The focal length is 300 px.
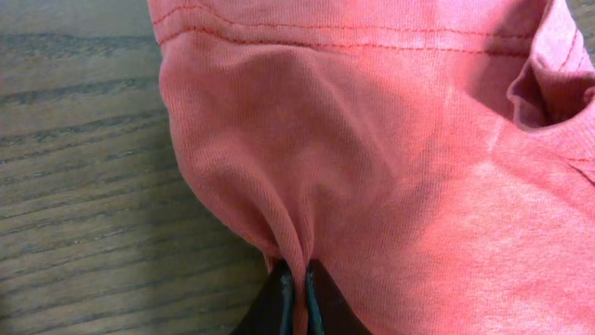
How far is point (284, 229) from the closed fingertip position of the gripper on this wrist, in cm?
1.5

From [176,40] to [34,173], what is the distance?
65 mm

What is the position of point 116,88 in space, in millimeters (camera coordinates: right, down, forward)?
(-62, -27, 101)

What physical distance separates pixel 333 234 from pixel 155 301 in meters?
0.063

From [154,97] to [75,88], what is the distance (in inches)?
1.07

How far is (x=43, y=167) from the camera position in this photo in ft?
0.328

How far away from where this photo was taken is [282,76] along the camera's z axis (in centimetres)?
10.0

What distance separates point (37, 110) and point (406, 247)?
0.132m

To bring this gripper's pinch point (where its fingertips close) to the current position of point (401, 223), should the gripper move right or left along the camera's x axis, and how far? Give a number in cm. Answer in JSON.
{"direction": "right", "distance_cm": 3.5}

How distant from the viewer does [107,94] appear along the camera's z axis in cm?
10.1

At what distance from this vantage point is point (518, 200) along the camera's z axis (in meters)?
0.103

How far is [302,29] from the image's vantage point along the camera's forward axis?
0.338 feet

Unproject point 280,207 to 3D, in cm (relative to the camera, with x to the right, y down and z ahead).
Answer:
(-0.6, 1.2, 9.6)

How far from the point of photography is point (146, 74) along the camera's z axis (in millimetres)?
102

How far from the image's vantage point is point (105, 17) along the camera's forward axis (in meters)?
0.102

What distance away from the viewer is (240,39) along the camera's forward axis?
10.2 cm

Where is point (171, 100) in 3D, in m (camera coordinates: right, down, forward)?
(-0.041, -0.022, 0.097)

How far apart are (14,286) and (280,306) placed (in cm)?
9.6

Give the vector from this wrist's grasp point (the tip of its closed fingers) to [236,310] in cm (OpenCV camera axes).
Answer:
(-2.0, 1.3, 0.4)

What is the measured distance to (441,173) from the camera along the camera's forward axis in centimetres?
10.2

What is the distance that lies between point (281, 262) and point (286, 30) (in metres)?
0.076
